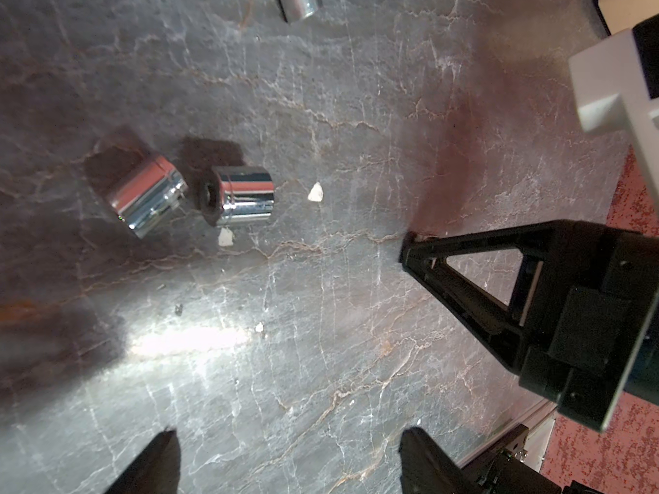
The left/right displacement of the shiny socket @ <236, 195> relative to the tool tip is 0.7 in to the left.
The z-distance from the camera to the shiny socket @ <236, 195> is 4.3 in.
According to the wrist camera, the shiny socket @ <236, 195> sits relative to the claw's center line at 2.2 in up.
